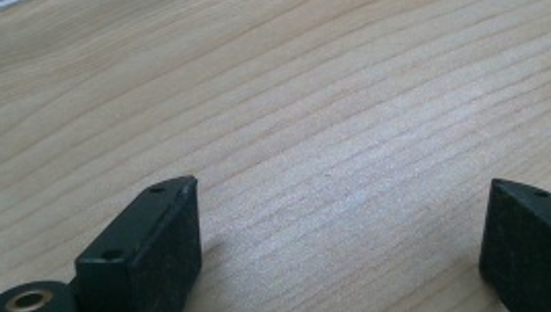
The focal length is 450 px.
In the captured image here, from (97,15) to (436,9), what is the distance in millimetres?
115

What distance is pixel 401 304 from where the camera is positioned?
0.101 m

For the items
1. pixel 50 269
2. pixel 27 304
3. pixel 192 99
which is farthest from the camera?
pixel 192 99

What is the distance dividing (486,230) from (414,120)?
0.047 meters

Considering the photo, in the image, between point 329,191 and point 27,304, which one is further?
point 329,191

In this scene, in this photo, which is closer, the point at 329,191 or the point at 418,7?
the point at 329,191

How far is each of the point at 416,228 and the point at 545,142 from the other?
0.159 feet

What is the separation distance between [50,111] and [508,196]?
123 millimetres

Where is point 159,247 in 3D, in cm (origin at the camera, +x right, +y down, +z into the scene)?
(-1.9, 1.5, 7.3)

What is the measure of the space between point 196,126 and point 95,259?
0.230 feet

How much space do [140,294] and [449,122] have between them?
9.8 cm

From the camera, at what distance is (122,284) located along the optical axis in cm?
6.4

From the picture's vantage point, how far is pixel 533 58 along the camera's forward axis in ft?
0.458

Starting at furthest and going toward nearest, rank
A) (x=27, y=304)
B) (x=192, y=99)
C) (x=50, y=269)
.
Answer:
(x=192, y=99) > (x=50, y=269) > (x=27, y=304)

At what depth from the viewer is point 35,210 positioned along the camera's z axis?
0.117m

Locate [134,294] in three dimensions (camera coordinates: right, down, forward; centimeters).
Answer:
(-2.0, 2.0, 6.4)

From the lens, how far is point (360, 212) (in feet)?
0.373

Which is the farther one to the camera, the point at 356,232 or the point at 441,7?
the point at 441,7

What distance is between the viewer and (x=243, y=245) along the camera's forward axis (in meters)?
0.110

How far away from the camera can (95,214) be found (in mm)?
116

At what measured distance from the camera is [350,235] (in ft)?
0.362

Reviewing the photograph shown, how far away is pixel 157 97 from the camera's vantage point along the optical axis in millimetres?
136

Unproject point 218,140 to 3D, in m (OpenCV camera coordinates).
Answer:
(-0.016, -0.004, 0.127)
